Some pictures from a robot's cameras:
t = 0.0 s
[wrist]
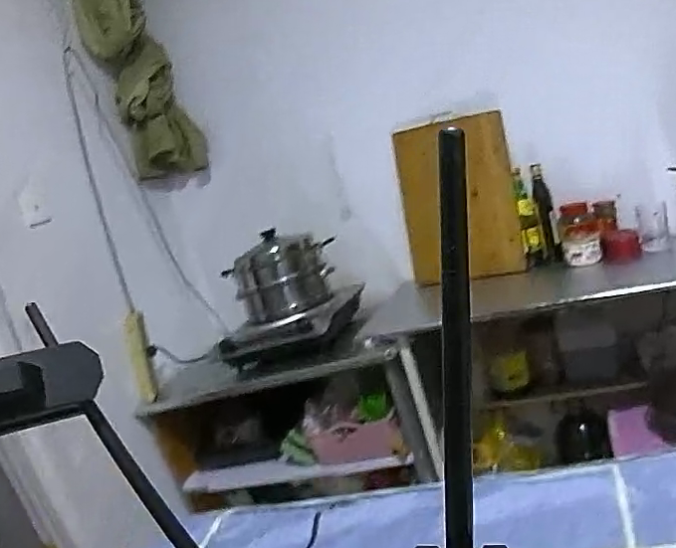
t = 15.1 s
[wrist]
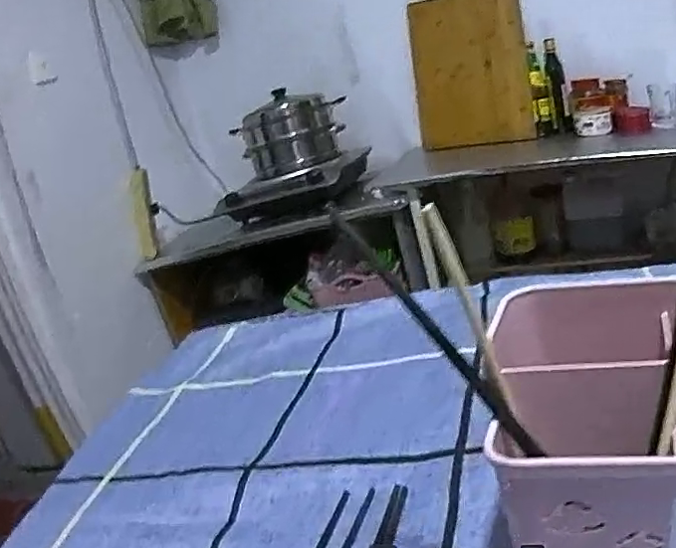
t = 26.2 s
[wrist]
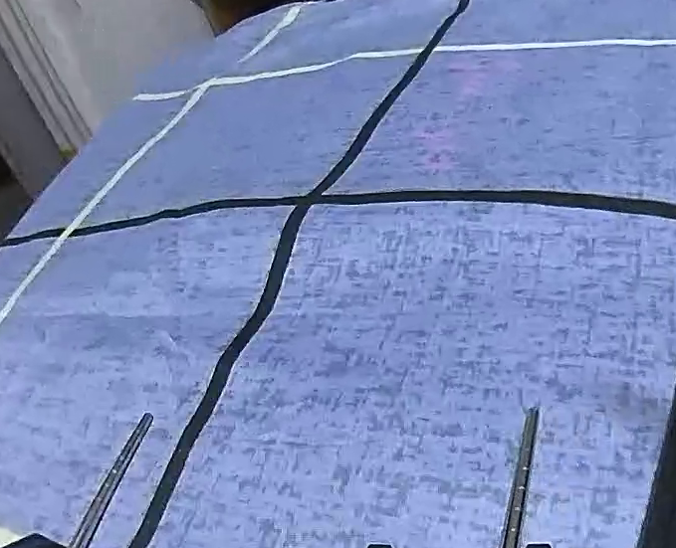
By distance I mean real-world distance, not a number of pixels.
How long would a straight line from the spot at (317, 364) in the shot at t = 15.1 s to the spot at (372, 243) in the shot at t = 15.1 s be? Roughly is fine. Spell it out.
three feet
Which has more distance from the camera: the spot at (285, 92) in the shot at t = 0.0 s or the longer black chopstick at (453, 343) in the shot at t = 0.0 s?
the spot at (285, 92) in the shot at t = 0.0 s
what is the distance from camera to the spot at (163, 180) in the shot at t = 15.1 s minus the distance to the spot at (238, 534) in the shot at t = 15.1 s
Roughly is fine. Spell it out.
four feet
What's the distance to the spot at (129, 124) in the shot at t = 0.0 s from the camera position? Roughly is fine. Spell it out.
six feet
